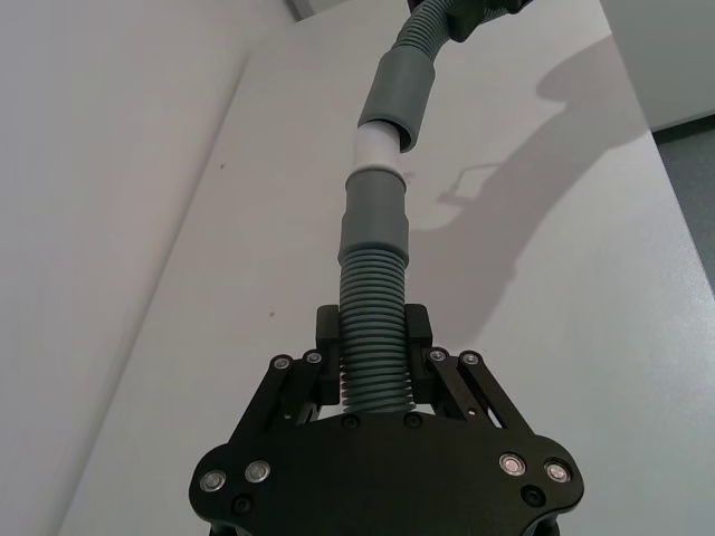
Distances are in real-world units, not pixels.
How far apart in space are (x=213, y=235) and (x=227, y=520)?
0.433 meters

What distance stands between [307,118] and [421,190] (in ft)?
0.832

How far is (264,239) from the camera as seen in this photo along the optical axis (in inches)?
18.00

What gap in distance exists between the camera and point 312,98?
64.2cm

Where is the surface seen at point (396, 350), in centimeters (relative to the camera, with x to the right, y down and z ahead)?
(1.3, 2.7, 14.6)

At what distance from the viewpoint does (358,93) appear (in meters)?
0.611

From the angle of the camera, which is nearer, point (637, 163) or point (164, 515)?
point (164, 515)

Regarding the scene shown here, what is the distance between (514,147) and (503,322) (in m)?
0.207

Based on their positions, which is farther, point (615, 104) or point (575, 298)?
point (615, 104)

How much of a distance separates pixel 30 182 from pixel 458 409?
1.342 ft

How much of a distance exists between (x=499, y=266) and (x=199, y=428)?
0.857 feet

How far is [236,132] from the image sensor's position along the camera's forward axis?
64.2 centimetres

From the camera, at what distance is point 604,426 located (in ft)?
0.827

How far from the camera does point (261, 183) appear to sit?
532 millimetres

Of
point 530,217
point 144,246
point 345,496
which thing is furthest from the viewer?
point 144,246

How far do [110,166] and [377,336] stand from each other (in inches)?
17.30

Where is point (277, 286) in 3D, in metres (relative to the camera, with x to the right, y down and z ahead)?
(-0.072, 0.015, 0.404)

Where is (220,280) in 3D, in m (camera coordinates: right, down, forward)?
(-0.134, 0.011, 0.432)

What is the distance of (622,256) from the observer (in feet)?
1.062

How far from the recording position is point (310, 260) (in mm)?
415

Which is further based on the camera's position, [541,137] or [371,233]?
[541,137]

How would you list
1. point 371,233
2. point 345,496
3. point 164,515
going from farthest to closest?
1. point 164,515
2. point 371,233
3. point 345,496

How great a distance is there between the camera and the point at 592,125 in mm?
424
